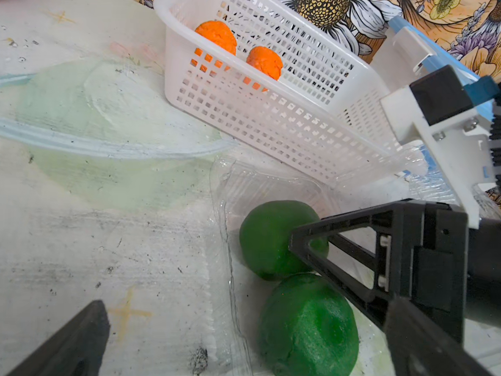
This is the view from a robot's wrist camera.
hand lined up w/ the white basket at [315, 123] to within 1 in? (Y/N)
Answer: N
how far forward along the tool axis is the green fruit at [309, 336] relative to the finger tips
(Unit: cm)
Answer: The green fruit at [309, 336]: 5.6 cm.
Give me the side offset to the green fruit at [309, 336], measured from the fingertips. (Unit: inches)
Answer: 1.5 in to the right to line up with the green fruit at [309, 336].
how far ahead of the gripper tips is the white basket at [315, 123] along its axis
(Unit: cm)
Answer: 22.0 cm from the fingertips.
